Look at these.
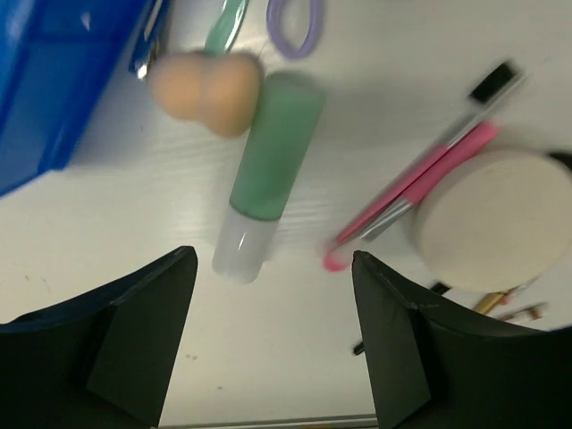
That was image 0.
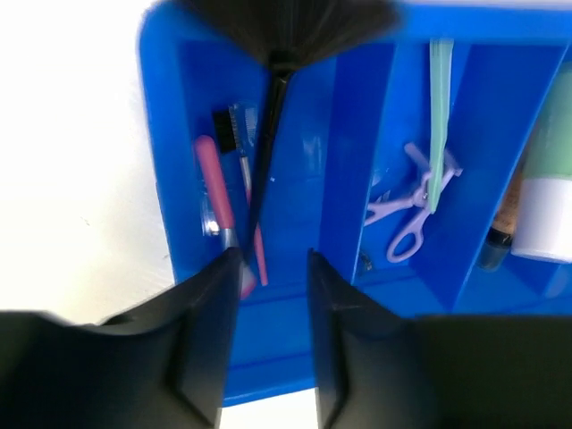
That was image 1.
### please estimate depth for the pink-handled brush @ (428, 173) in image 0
19.8 centimetres.

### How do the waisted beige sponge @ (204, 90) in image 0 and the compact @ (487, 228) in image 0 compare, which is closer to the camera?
The waisted beige sponge.

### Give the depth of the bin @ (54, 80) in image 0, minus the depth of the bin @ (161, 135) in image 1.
3.5 centimetres.

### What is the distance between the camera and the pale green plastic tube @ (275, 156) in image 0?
17.6 centimetres.

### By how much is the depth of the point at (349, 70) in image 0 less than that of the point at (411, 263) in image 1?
10.2 centimetres.

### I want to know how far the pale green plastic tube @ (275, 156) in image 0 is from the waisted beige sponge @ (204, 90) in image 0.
4.6 centimetres.

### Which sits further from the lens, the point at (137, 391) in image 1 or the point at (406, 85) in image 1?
The point at (406, 85) in image 1.

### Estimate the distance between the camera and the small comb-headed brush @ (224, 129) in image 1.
18.9 centimetres.

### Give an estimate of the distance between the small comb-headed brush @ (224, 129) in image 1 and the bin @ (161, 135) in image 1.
8.5 centimetres.

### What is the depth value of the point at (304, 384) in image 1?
20.6 centimetres.

